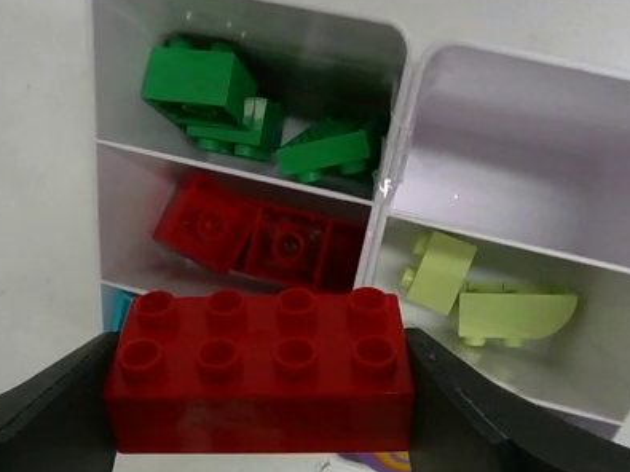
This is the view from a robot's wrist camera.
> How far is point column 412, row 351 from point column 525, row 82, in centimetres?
9.8cm.
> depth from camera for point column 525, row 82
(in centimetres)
18.6cm.
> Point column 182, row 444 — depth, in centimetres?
12.9cm.
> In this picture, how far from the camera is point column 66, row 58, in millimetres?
321mm.
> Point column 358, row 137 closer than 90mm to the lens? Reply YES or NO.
NO.
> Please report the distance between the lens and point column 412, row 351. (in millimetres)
130mm.
